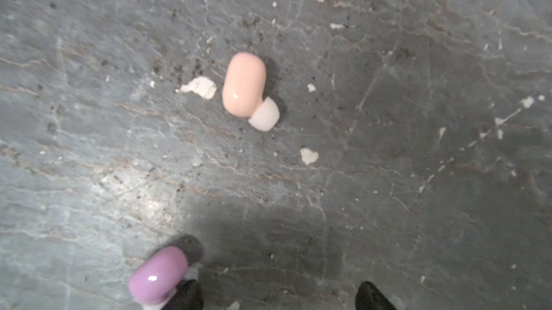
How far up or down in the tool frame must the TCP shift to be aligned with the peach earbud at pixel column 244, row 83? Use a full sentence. The up/down move of the end effector in its own frame that lines it up with the peach earbud at pixel column 244, row 83 is 7.6 cm up.
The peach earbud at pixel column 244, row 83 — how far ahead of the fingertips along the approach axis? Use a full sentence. Projected onto the approach axis, the distance from the fingertips to the peach earbud at pixel column 244, row 83 comes to 2.1 cm.
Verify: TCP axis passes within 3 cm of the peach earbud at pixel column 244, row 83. no
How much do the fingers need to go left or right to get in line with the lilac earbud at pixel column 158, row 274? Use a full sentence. The left/right displacement of the lilac earbud at pixel column 158, row 274 relative to the tool tip is 4.6 cm left.
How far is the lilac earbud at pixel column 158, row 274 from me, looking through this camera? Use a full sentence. Looking through the camera, the lilac earbud at pixel column 158, row 274 is about 8.5 cm away.
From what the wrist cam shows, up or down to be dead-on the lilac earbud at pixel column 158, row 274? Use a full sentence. Seen from the hand camera, aiming at the lilac earbud at pixel column 158, row 274 calls for a shift up.
